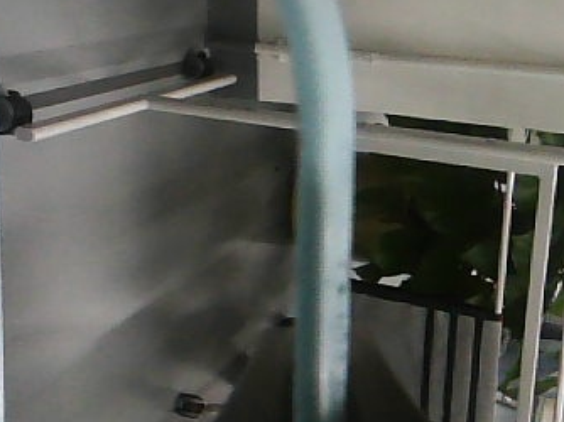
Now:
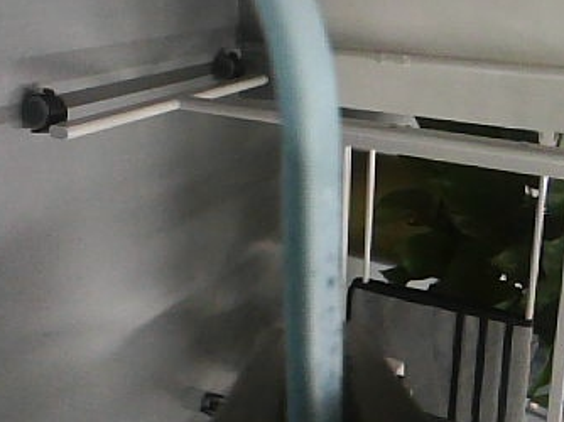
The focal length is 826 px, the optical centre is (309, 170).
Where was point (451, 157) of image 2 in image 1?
[420, 154]
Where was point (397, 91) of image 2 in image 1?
[366, 90]
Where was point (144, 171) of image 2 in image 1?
[114, 171]
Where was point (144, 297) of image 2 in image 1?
[116, 298]
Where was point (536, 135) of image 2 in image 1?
[505, 132]
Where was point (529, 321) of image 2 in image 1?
[498, 316]
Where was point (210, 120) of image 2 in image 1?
[180, 120]
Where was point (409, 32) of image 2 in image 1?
[378, 30]
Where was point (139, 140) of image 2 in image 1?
[108, 141]
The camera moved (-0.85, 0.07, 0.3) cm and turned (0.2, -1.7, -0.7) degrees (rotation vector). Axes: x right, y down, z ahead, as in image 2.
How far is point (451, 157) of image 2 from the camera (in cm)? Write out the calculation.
Same point in image 1: (420, 154)
Lens distortion: small
Without the rotation = (420, 154) rotated by (-0.2, 1.7, 0.7) degrees = (445, 158)
Shift in x = 445 - 451 = -6 px, too small to triangulate
Depth by eye ~ 120.4 cm
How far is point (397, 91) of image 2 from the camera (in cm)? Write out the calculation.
Same point in image 1: (366, 90)
Lens distortion: small
Without the rotation = (366, 90) rotated by (-0.2, 1.7, 0.7) degrees = (392, 94)
Shift in x = 392 - 397 = -5 px, too small to triangulate
Depth by eye ~ 153.3 cm
